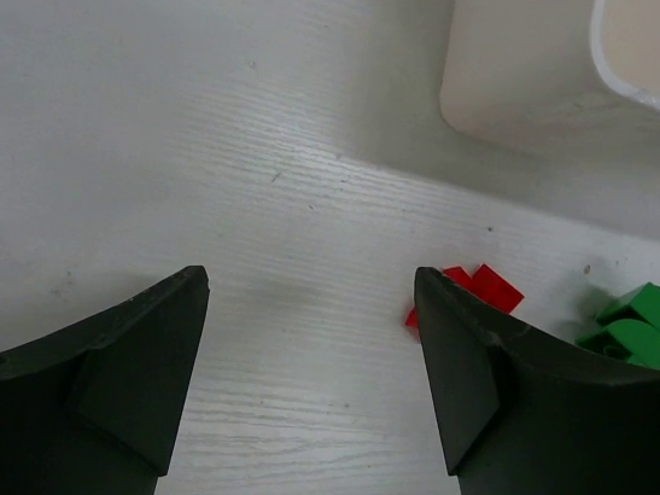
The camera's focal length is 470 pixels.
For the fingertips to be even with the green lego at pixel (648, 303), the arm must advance 3 cm.
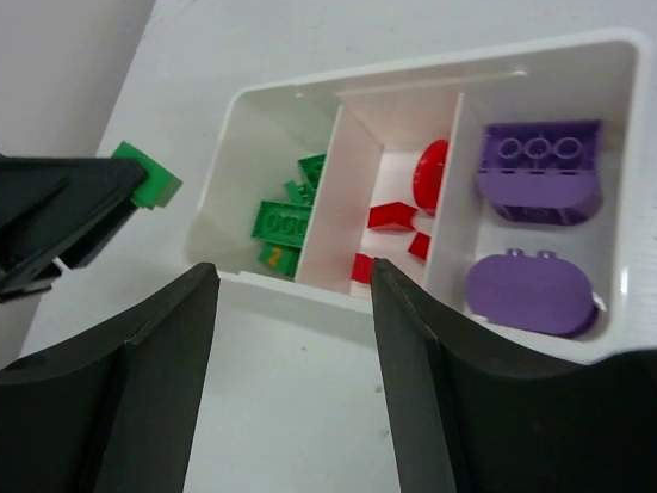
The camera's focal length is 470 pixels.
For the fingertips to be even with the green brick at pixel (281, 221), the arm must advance 14 cm.
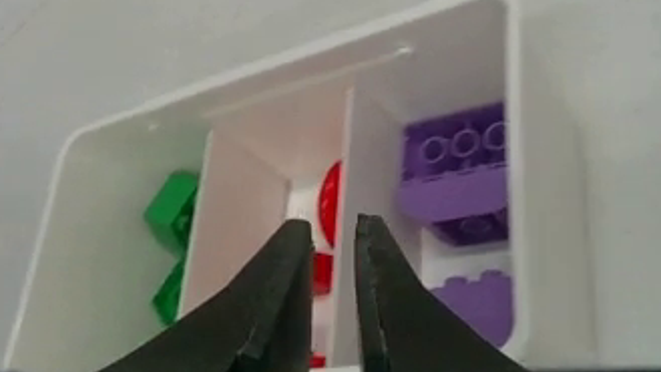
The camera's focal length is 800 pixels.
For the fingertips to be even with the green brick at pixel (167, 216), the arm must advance 16 cm.
